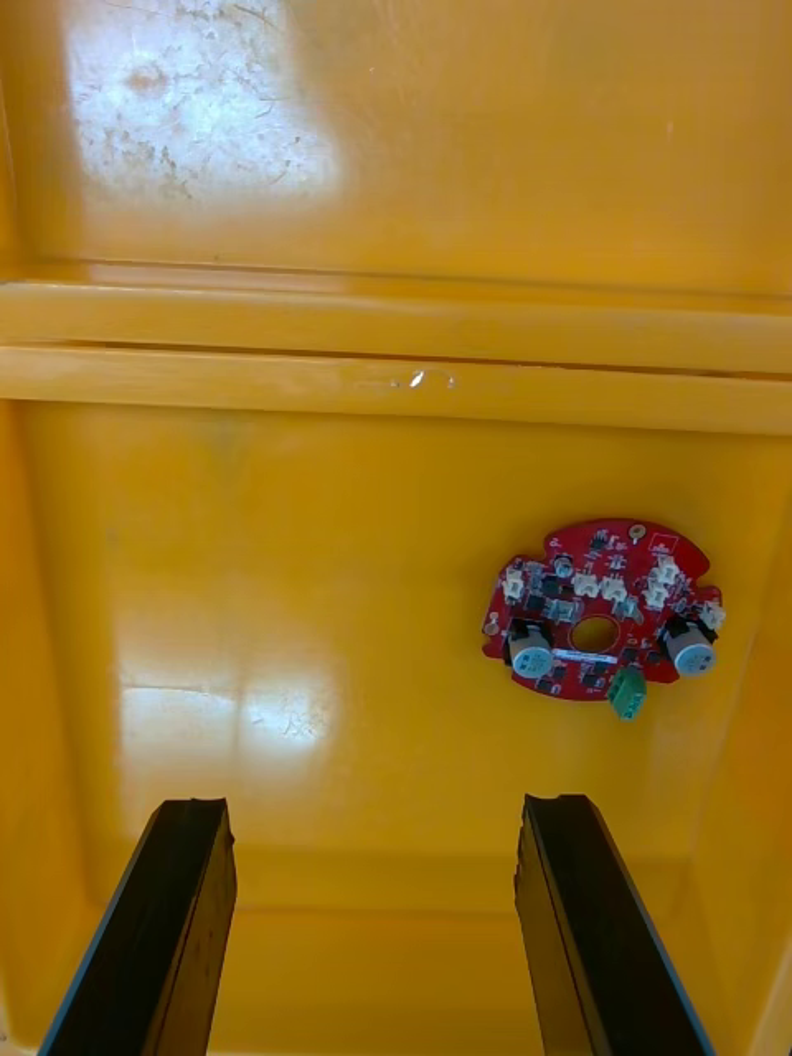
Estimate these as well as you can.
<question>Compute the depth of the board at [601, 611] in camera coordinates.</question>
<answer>26.0 cm</answer>
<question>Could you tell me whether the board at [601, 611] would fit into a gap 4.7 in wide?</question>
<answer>yes</answer>
